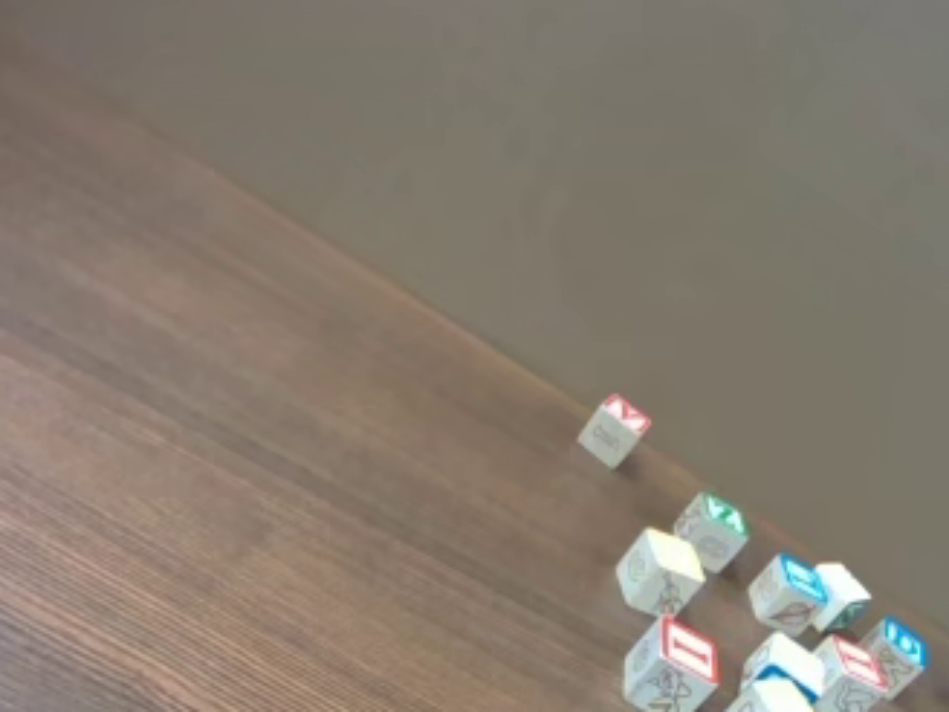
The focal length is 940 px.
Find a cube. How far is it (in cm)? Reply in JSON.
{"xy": [672, 664], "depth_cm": 40.2}
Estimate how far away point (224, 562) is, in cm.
33.9
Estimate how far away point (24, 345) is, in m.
0.368
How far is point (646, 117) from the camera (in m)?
0.556
